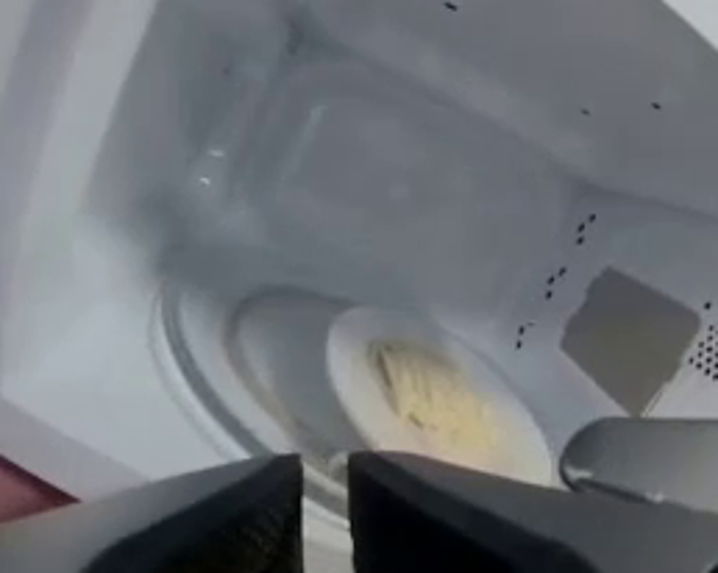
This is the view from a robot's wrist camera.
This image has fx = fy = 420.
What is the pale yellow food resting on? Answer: The pale yellow food is resting on a white plate.
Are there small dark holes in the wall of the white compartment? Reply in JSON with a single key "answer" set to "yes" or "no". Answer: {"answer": "yes"}
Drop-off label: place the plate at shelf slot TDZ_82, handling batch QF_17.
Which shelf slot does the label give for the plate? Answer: The label gives shelf slot TDZ_82 for the plate.
How far does the camera sit from the surface at (502, 329)? Answer: Its depth is about 0.392 m.
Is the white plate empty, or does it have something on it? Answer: The white plate has something on it.
